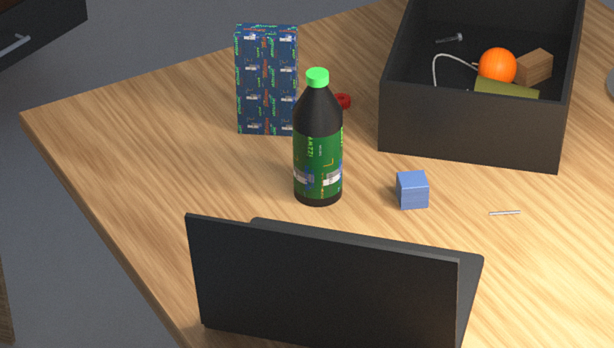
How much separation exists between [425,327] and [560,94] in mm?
648

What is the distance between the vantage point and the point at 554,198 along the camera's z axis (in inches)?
80.10

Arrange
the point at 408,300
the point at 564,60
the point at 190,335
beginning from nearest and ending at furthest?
the point at 408,300 → the point at 190,335 → the point at 564,60

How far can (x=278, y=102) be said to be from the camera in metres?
2.12

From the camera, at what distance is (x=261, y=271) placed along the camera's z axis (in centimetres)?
172.1

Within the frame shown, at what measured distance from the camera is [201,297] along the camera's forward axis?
70.40 inches

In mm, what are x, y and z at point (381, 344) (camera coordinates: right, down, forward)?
(89, 204, 1758)

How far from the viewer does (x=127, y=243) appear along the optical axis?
6.450 feet

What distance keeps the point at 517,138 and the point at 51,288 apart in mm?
1259

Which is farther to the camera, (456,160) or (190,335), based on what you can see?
(456,160)

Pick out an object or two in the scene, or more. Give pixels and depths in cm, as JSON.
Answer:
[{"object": "bottle", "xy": [317, 143], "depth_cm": 195.6}, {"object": "laptop", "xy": [329, 285], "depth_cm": 170.5}]

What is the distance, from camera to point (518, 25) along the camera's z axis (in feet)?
7.79

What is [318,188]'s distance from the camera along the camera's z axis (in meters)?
2.00

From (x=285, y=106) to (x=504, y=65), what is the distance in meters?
0.34

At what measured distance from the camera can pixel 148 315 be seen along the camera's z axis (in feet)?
9.54

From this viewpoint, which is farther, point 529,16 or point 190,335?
point 529,16

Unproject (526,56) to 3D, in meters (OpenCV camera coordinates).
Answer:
(0.336, -0.181, 2.247)

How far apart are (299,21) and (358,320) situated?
6.976 ft
